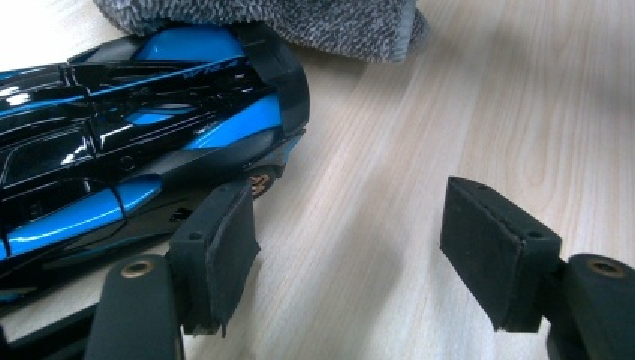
> Find the depth of the car at (x=135, y=128). [cm]
Approx. 8.9 centimeters
> Taking depth into account, what's the distance between pixel (x=466, y=317) and pixel (x=44, y=317)? [cm]
Approx. 13.2 centimeters
> What's the distance from my viewpoint to pixel (x=466, y=317)? [cm]
Approx. 11.4 centimeters
> I'd like the distance from the camera to pixel (x=348, y=236). [cm]
Approx. 12.0 centimeters
> Pixel (x=554, y=134) — depth? [cm]
Approx. 16.6 centimeters
> Estimate depth: pixel (x=310, y=212). [cm]
Approx. 12.1 centimeters
> How long would a straight line from the car at (x=135, y=128) to pixel (x=554, y=134) be? [cm]
Approx. 18.9 centimeters
